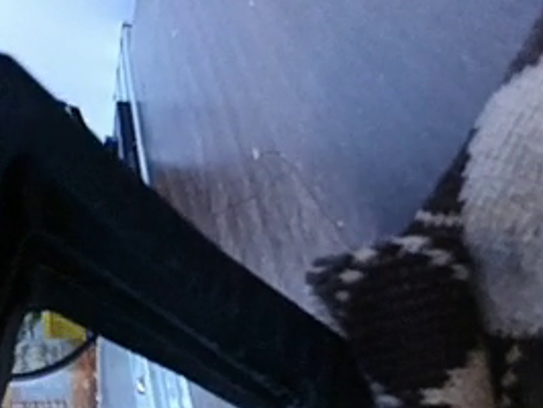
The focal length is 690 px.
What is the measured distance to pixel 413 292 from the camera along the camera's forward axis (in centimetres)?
8.4

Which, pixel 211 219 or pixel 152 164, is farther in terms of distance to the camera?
pixel 152 164

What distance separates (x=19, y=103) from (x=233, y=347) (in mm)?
43

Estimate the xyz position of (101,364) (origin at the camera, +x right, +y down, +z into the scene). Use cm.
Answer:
(-18.7, 17.1, 72.4)

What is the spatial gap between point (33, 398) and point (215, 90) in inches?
28.09

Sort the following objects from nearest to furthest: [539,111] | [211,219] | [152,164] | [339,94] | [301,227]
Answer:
1. [539,111]
2. [339,94]
3. [301,227]
4. [211,219]
5. [152,164]

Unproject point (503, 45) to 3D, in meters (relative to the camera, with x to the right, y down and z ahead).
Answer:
(0.031, -0.021, 0.087)

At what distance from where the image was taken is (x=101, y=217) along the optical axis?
8.6cm

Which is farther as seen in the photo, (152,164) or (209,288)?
(152,164)

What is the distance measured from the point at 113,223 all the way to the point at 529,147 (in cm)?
5.1

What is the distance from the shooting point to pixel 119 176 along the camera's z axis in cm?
9.0

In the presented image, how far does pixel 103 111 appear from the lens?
66.0 centimetres

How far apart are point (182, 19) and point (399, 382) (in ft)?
0.84

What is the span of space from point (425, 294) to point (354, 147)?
0.05m

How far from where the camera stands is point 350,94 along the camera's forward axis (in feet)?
0.44

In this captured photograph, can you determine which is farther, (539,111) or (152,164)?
(152,164)

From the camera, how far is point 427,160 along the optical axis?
0.11 meters

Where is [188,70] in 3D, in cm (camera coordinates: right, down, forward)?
(-3.6, -5.7, 29.1)

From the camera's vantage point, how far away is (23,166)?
0.281 ft

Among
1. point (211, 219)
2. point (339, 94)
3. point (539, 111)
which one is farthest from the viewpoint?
point (211, 219)

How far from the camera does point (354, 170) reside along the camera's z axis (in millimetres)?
132

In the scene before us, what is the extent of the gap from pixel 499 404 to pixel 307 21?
0.10m

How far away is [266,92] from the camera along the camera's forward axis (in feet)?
0.61
